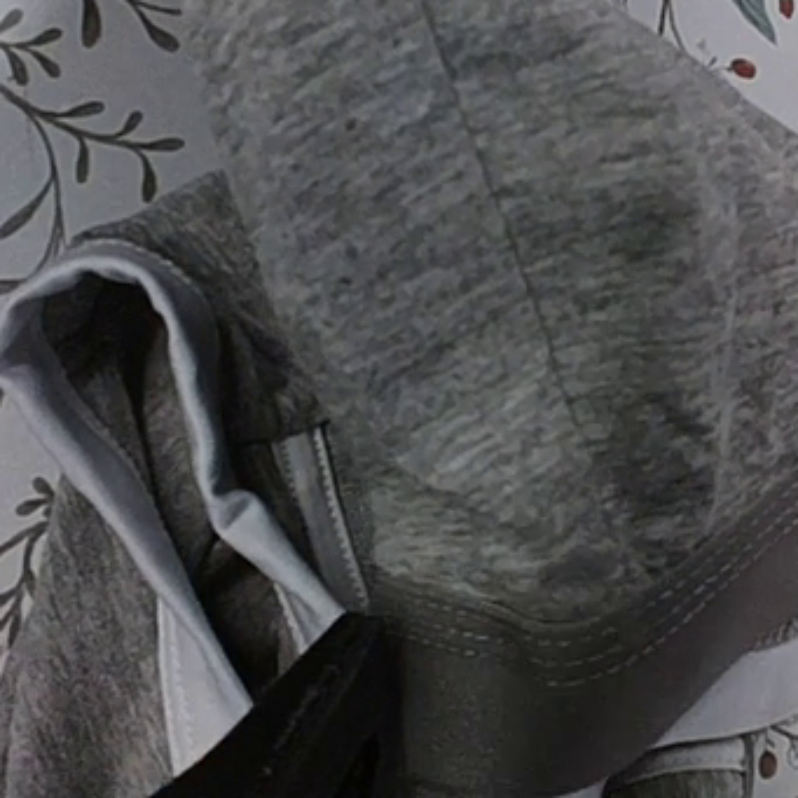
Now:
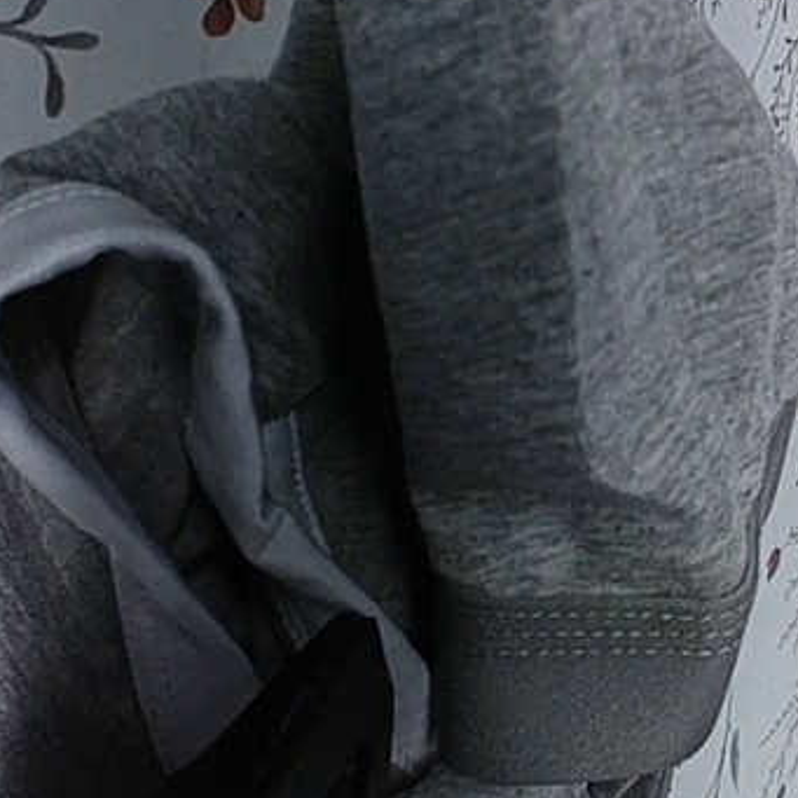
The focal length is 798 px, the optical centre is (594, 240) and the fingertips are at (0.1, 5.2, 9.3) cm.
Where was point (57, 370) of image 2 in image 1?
[119, 388]
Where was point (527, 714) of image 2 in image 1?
[449, 716]
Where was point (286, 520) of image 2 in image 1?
[252, 507]
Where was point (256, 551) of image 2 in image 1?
[220, 530]
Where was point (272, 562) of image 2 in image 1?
[235, 542]
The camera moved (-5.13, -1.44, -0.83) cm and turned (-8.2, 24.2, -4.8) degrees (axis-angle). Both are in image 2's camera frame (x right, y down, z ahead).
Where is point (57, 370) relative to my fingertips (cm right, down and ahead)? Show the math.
In image 1: (119, 388)
Lens distortion: significant, but it mostly cancels in the depth
With the camera's turn undone = (119, 388) rotated by (8.2, -24.2, 4.8) degrees = (-540, 236)
Parallax in x = -540 - 57 = -597 px
Pixels from centre = -540 - 594 = -1134 px
Depth = (focal length * move right - pixels from centre * move ahead) / parallax = (798 * (-5.13) - (-1134) * (-0.83)) / (-597) = (-4093.74 - 941.22) / (-597) = -5034.96 / (-597) = 8.4 cm
Right of the camera: about -6.8 cm
Down from the camera: about 1.7 cm
Offset = (right, down, depth) - fingertips = (-6.8, 1.7, 8.4) - (0.1, 5.2, 9.3) = (-6.9, -3.5, -0.9) cm
Between the fingers? no
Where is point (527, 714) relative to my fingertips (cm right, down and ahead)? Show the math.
In image 1: (449, 716)
Lens distortion: significant, but it mostly cancels in the depth
With the camera's turn undone = (449, 716) rotated by (8.2, -24.2, 4.8) degrees = (32, 616)
Parallax in x = 32 - 527 = -495 px
Pixels from centre = 32 - 594 = -562 px
Depth = (focal length * move right - pixels from centre * move ahead) / parallax = (798 * (-5.13) - (-562) * (-0.83)) / (-495) = (-4093.74 - 466.46) / (-495) = -4560.2 / (-495) = 9.2 cm
Right of the camera: about -0.9 cm
Down from the camera: about 6.3 cm
Offset = (right, down, depth) - fingertips = (-0.9, 6.3, 9.2) - (0.1, 5.2, 9.3) = (-1.0, 1.1, -0.1) cm
Between the fingers? yes
